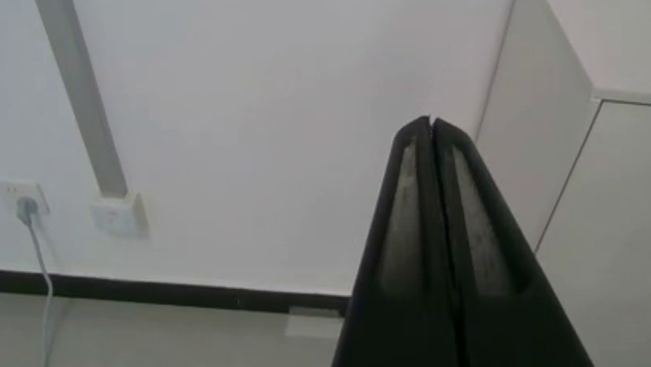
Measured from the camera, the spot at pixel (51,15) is 0.429 meters away.
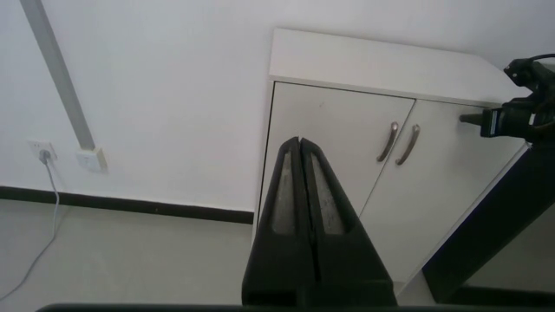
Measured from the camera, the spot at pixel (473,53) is 0.458 meters away.
